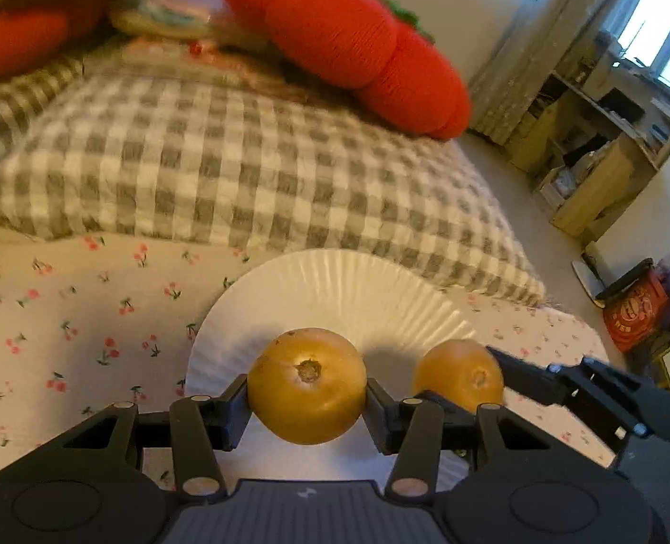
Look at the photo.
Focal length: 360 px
The image puts the grey checked quilt located at x=240, y=168 at a depth of 25.0 cm.
Along the camera's viewing axis, pixel x=515, y=463 is 6.0 cm out.
Of the cherry-print sheet located at x=55, y=339 and the round yellow-brown fruit located at x=307, y=386, the lower depth value goes to the round yellow-brown fruit.
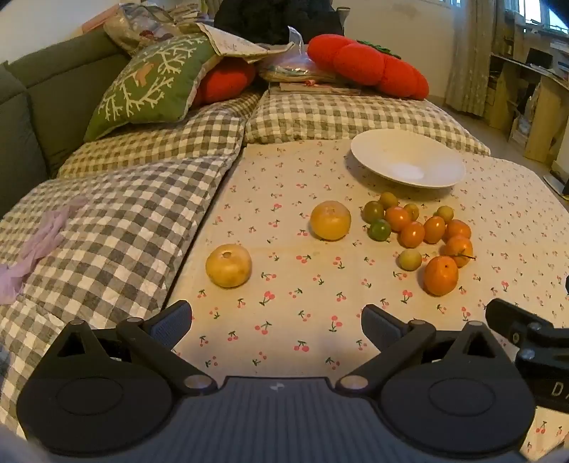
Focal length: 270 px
The image puts pixel x=271, y=208 at a depth of 38.5 cm.
Along the camera's viewing axis, the cherry-print cloth located at x=320, y=313 is 25.7 cm out.
Of pixel x=295, y=24 and pixel x=205, y=105, the lower depth value goes to pixel x=205, y=105.
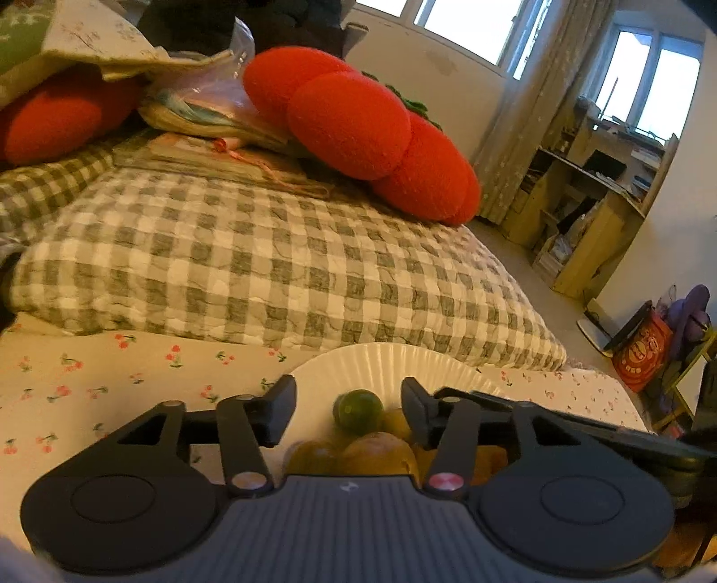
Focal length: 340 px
The image puts the pale curtain located at x=529, y=111 at a depth of 165.4 cm.
Along the camera's viewing axis, the grey-and-white checked quilt located at x=269, y=269 is 23.8 cm out.
Of the white paper plate located at x=358, y=363 and the red tomato-shaped cushion located at x=358, y=129, the lower depth value goes to the white paper plate.
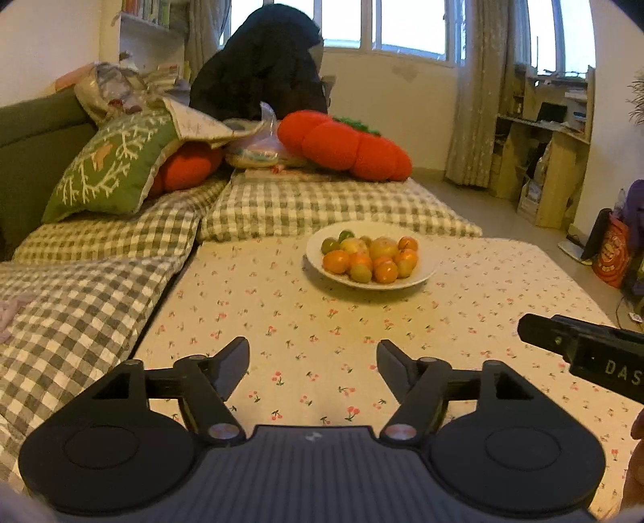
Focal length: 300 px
The image puts the green cushion located at x=108, y=169 at a depth of 47.9 cm.
Along the camera's viewing axis, the cherry-print tablecloth located at x=302, y=322 is 38.7 cm out.
Of the white plate located at x=423, y=257 and the checked grey cover located at x=87, y=301, the lower depth value goes to the checked grey cover.
